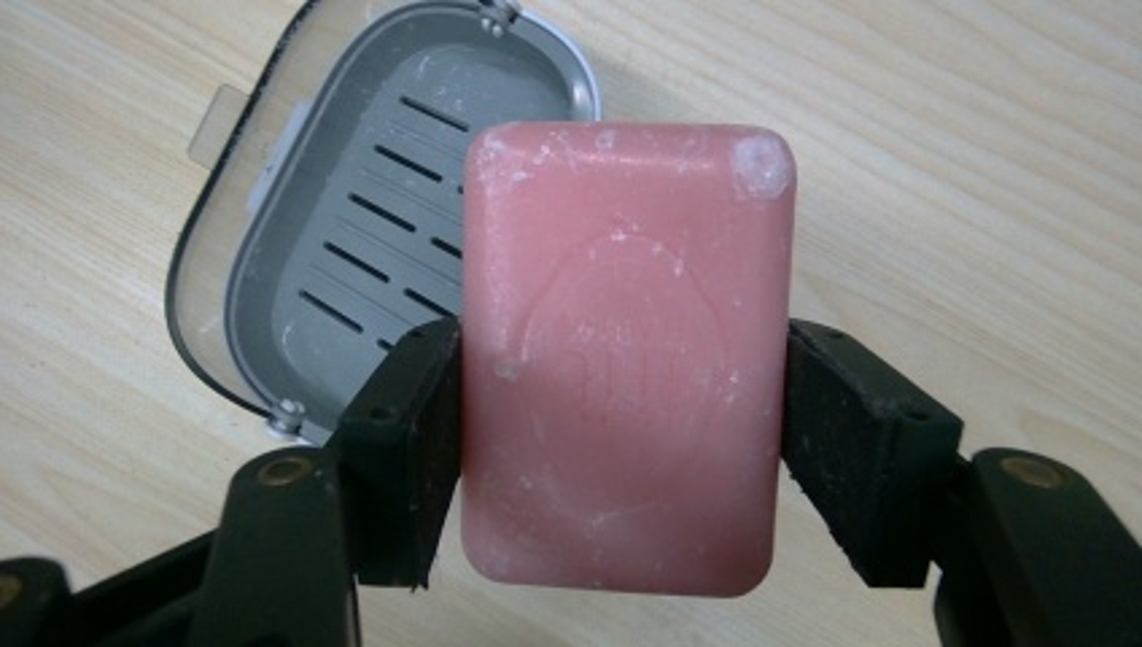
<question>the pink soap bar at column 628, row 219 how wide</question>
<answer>4.8 cm</answer>
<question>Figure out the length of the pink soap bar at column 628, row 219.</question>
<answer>7.0 cm</answer>
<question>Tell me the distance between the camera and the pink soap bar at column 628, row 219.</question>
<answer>8.5 cm</answer>
